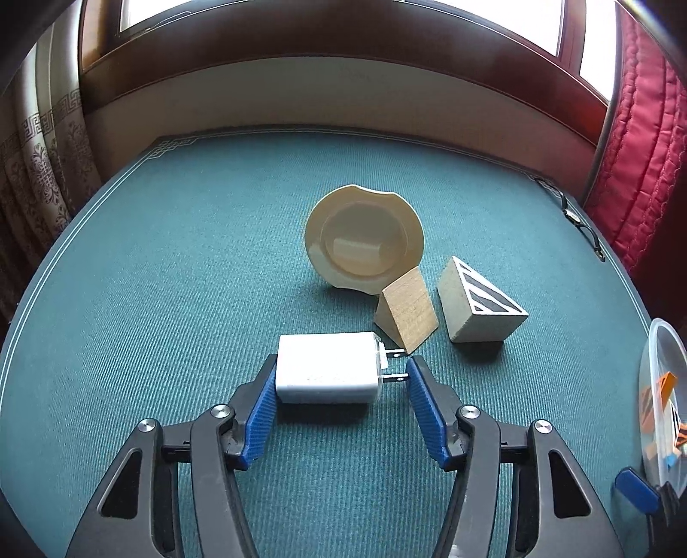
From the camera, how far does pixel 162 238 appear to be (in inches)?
7.10

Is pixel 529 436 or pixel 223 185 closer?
pixel 529 436

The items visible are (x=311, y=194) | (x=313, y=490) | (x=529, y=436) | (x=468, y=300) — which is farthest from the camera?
(x=311, y=194)

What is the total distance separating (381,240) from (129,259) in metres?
0.20

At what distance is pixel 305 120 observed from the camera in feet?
1.16

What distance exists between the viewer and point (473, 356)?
139 millimetres

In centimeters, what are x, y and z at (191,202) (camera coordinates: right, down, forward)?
(-14.5, -8.4, 21.3)

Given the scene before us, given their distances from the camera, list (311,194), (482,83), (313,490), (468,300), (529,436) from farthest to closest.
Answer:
(482,83) → (311,194) → (468,300) → (313,490) → (529,436)

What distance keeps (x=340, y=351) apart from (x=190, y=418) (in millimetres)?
83

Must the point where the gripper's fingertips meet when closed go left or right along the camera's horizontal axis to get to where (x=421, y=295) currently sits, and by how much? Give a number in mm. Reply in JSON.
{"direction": "right", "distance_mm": 43}

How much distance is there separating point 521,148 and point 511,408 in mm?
469

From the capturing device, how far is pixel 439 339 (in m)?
0.14

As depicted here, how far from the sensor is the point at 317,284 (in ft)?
0.53

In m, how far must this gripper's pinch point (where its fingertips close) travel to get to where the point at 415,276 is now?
0.06

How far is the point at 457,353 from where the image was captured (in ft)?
0.46

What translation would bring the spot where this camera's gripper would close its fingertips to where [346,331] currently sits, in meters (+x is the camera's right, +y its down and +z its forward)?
(0.002, -0.012, 0.014)

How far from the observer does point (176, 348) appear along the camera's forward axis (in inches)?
4.97

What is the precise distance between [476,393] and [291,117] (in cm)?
42.6

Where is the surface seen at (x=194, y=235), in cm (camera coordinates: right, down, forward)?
(-11.8, -4.3, 18.4)

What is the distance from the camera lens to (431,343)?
0.14 m

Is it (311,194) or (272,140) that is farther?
(272,140)

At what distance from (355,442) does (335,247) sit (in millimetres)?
102

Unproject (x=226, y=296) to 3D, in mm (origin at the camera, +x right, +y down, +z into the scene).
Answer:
(-72, 4, 152)

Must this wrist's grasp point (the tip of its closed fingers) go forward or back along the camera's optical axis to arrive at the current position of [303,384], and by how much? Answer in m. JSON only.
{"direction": "back", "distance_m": 0.029}

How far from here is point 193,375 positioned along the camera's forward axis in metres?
0.12

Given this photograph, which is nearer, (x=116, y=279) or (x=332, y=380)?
(x=332, y=380)

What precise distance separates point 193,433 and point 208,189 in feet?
0.78
